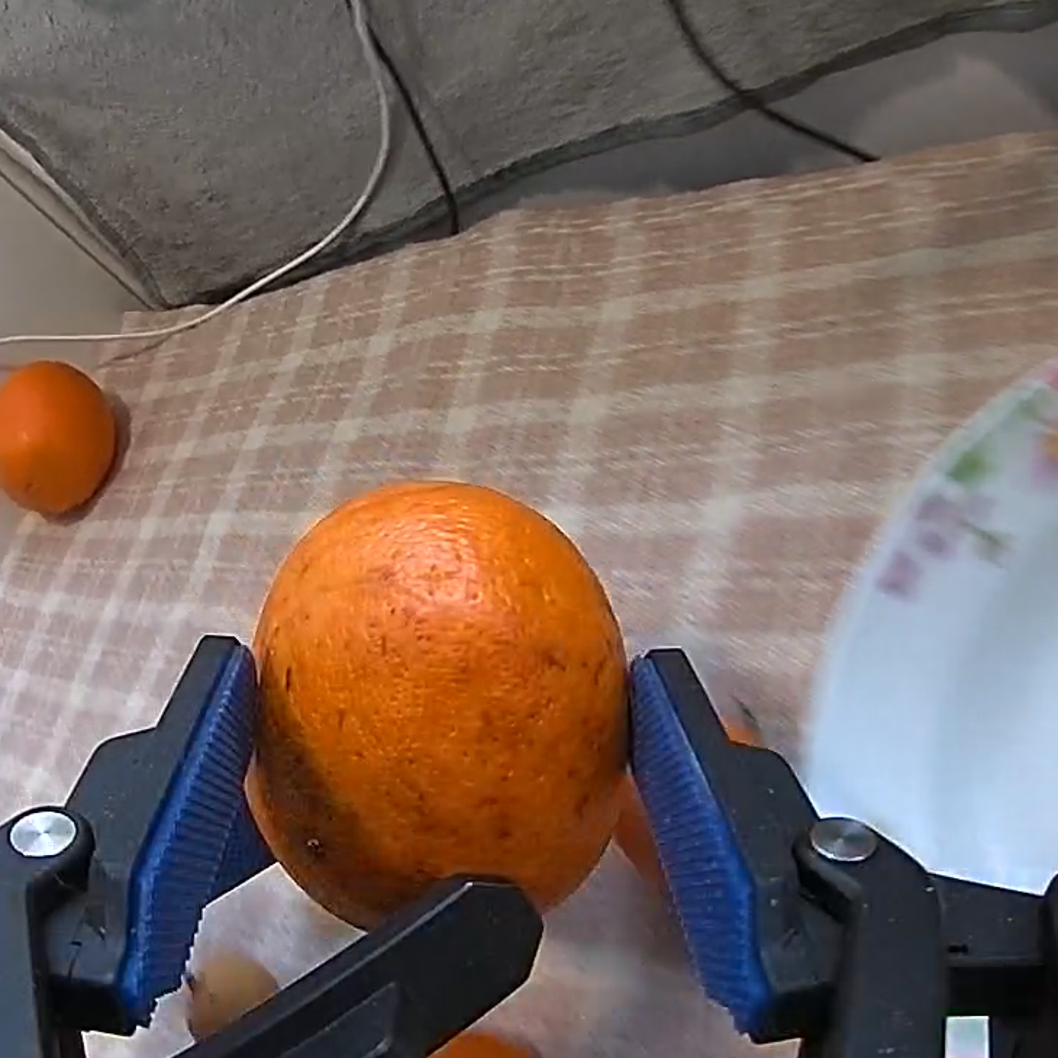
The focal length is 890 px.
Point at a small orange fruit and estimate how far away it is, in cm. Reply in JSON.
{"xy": [51, 435], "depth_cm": 37.7}
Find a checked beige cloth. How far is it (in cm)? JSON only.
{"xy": [712, 383], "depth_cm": 24.4}
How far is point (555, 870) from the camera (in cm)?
11.0
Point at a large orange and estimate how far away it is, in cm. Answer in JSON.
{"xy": [438, 645], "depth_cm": 10.6}
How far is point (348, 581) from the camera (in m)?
0.114
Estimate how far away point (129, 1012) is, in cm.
6.1
